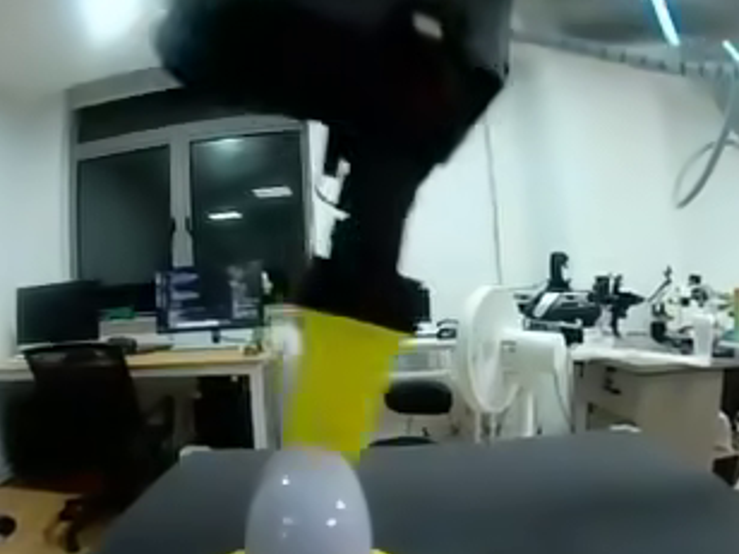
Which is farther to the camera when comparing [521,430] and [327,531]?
[521,430]

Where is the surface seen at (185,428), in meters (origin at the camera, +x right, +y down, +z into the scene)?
(-0.867, 0.704, 2.200)

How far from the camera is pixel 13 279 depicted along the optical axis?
2502mm

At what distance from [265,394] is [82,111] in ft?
8.215

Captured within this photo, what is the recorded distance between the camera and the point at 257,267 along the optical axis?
2.423 m

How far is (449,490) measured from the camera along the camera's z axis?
1.689 ft

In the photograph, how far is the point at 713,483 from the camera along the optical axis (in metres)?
0.456

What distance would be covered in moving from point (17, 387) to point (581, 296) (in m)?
2.976

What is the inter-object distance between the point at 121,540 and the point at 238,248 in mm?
2724

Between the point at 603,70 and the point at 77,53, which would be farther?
the point at 603,70

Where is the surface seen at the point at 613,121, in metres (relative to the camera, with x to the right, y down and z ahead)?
(1.503, -1.006, 2.763)

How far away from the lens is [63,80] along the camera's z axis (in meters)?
2.657

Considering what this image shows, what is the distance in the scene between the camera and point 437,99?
0.446 feet

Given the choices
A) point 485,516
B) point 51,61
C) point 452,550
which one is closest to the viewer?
point 452,550

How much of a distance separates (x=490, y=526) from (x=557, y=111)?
2.870m

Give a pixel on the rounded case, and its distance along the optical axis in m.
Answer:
(308, 552), 0.080 m

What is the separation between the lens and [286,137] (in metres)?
3.043

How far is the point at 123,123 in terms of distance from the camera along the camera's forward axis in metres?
3.044
